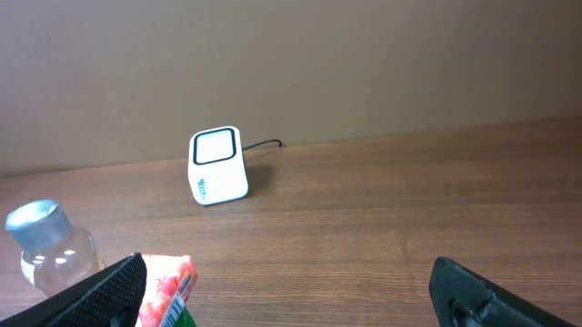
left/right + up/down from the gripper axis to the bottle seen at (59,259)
The sideways and vertical offset from the gripper's axis to the bottle seen at (59,259) is 6.4 inches left and 3.0 inches down.
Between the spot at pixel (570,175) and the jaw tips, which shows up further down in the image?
In the image, the jaw tips appear further down.
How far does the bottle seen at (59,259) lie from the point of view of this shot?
Its depth is about 8.2 inches.
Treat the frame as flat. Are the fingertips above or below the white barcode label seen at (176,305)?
In the frame, the fingertips are above the white barcode label seen at (176,305).
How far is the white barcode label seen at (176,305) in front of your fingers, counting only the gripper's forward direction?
The white barcode label seen at (176,305) is 2.5 inches ahead.
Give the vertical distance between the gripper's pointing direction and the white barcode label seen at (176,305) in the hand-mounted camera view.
Shift 3.7 inches down to line up.
